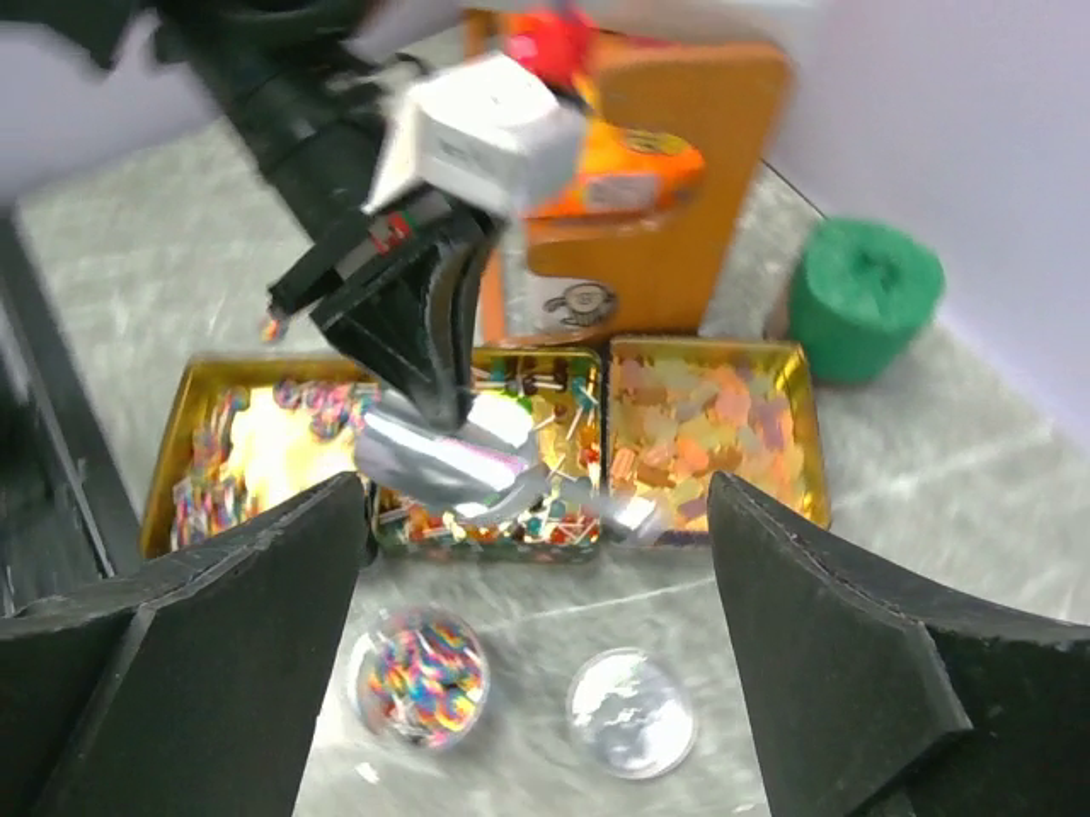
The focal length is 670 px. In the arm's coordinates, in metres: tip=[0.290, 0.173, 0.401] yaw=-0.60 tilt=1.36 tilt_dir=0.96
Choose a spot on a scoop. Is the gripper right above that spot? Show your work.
Scoop: at (482, 472)
Where the gripper would land: (543, 676)
Gap right in the picture: about -0.026 m
Gap up in the picture: about 0.060 m
Picture right, in the arm's axes = (cos(yaw), sin(yaw)) = (cos(-0.60), sin(-0.60)) = (0.825, -0.565)
Picture up, in the arm's axes = (-sin(yaw), cos(yaw)) = (0.565, 0.825)
Move = gap right * picture right + gap up * picture up = -0.026 * (0.825, -0.565) + 0.060 * (0.565, 0.825) = (0.012, 0.064) m
Target = tip + move = (0.290, 0.173) + (0.012, 0.064) = (0.302, 0.237) m
Length of the move = sqrt(0.012^2 + 0.064^2) = 0.065 m
Lined up (within 0.02 m)? 0.065 >= 0.02, so no
